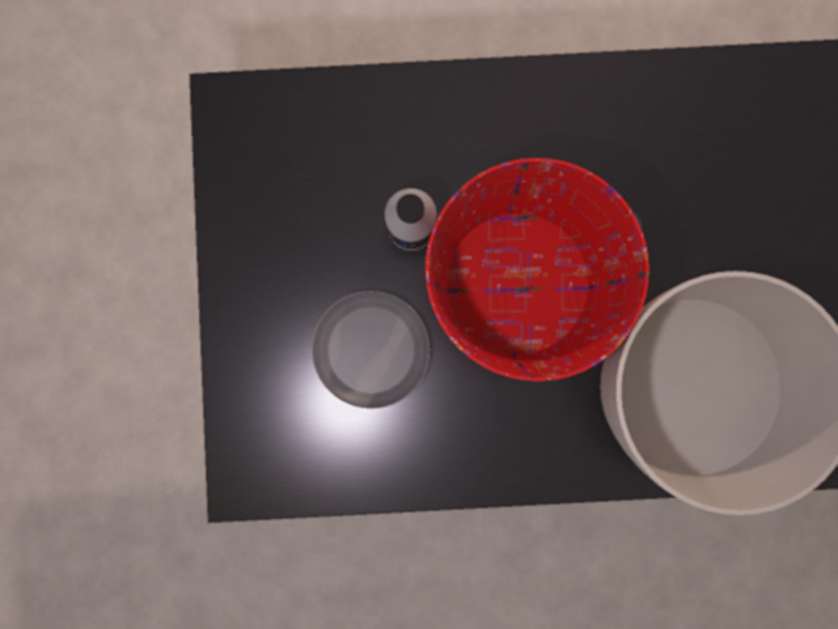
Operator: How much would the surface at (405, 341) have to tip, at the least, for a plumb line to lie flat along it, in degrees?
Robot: 89
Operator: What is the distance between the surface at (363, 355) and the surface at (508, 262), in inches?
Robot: 8.1
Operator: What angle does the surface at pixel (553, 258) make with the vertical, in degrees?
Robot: 90
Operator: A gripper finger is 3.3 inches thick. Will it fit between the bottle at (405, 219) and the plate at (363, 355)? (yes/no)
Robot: No
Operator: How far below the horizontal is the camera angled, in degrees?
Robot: 87
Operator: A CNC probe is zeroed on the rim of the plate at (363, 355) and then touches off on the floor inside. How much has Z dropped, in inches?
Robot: 0.4
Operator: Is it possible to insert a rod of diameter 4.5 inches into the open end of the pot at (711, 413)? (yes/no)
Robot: Yes
